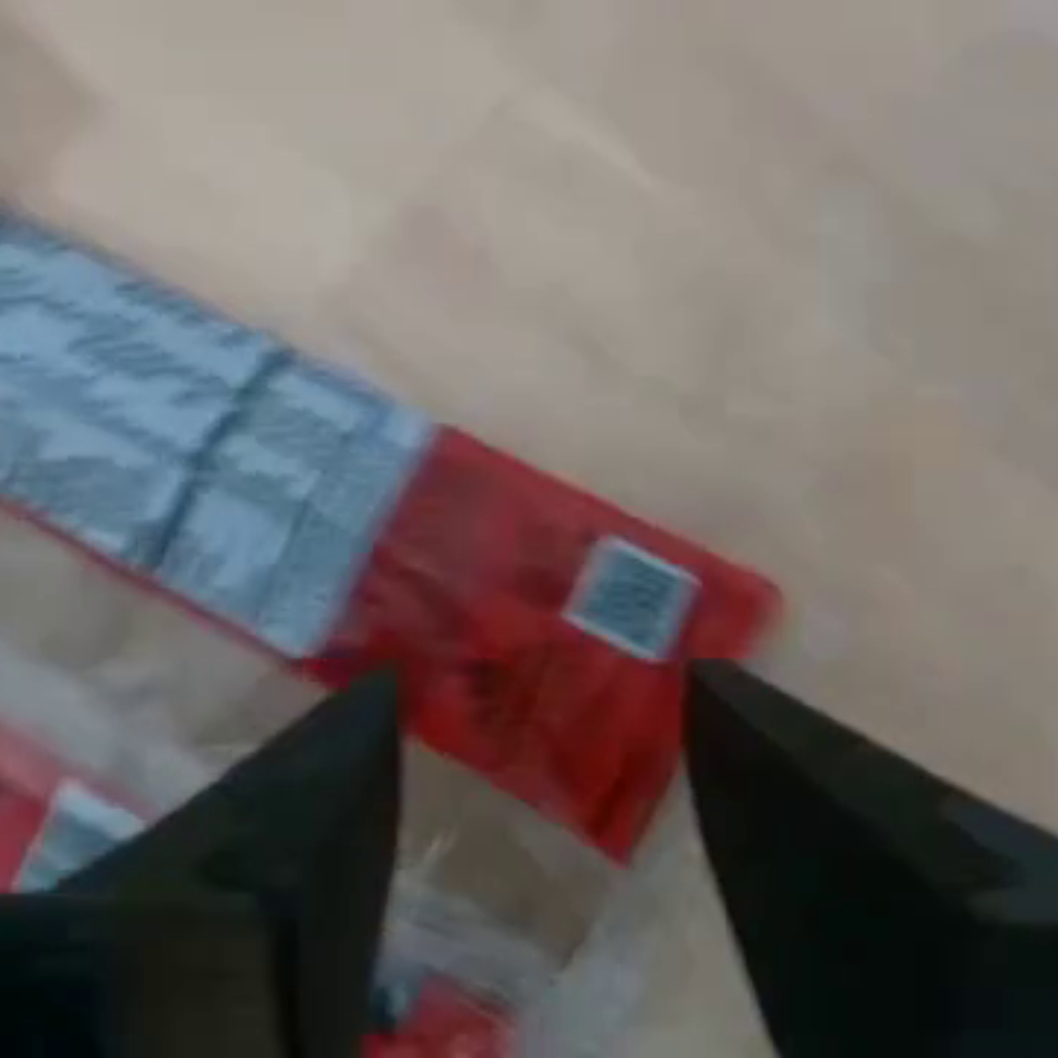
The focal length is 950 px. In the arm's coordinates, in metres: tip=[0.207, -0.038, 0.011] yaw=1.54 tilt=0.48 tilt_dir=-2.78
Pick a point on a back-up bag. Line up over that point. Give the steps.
Back-up bag: pixel (533, 630)
Going straight down, the gripper lands at: (552, 685)
Offset right in the picture ≈ -0.002 m
Offset up in the picture ≈ 0.008 m
Picture right, in the arm's axes = (cos(yaw), sin(yaw)) = (cos(1.54), sin(1.54)) = (0.031, 1.000)
Picture up, in the arm's axes = (-sin(yaw), cos(yaw)) = (-1.000, 0.031)
Move = offset right × picture right + offset up × picture up = -0.002 × (0.031, 1.000) + 0.008 × (-1.000, 0.031) = (-0.008, -0.002) m
Target = tip + move = (0.207, -0.038) + (-0.008, -0.002) = (0.199, -0.040) m
Distance to move = √((-0.008)² + (-0.002)²) = 0.008 m
Lined up before moving (within 0.02 m)? 0.008 < 0.02, so yes
